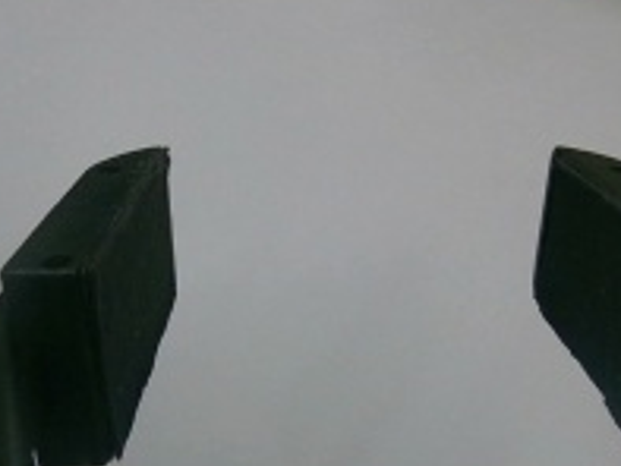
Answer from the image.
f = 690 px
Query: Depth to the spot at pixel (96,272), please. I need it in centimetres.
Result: The camera is 7.6 cm from the spot at pixel (96,272).
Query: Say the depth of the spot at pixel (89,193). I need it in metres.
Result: Depth: 0.093 m.
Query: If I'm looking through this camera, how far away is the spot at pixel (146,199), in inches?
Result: 3.7 in from the camera.
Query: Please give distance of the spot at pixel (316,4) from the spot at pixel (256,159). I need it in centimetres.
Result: The distance is about 12.2 cm.
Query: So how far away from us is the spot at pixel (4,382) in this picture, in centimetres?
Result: It's roughly 6.6 cm from the lens.
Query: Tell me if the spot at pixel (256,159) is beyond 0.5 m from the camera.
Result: No.
